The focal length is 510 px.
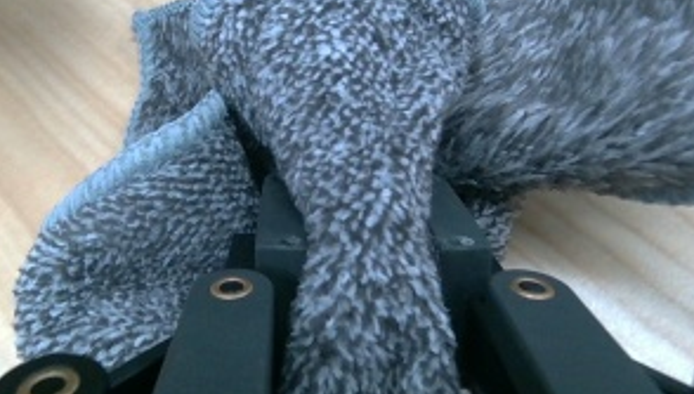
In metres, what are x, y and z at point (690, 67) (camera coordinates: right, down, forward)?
(0.058, -0.022, 0.091)

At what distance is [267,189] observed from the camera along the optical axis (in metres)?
0.090

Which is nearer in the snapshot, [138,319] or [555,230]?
[138,319]

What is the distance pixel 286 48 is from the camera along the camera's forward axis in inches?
3.45

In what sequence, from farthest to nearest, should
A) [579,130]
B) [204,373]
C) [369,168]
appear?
[579,130], [369,168], [204,373]

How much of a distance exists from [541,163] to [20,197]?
0.129m

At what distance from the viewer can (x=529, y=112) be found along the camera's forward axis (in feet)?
0.320

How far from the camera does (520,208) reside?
0.101 metres

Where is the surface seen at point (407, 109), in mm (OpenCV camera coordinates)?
(10, -14, 85)

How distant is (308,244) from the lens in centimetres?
7.7

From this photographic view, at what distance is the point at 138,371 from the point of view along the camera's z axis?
0.065m

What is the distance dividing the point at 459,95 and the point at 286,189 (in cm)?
3.5

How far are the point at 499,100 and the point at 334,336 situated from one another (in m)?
0.058

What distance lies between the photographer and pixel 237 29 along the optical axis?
9.2 centimetres

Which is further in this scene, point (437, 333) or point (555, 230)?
point (555, 230)

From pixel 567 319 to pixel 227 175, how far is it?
0.065 m

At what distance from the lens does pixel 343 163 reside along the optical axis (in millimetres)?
78

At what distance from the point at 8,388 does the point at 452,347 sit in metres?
0.055

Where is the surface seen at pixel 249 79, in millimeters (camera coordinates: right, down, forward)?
(-18, -21, 91)

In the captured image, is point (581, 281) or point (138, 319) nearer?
point (138, 319)

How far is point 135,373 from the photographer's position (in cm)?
6.5

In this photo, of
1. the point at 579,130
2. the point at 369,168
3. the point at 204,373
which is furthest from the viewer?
the point at 579,130
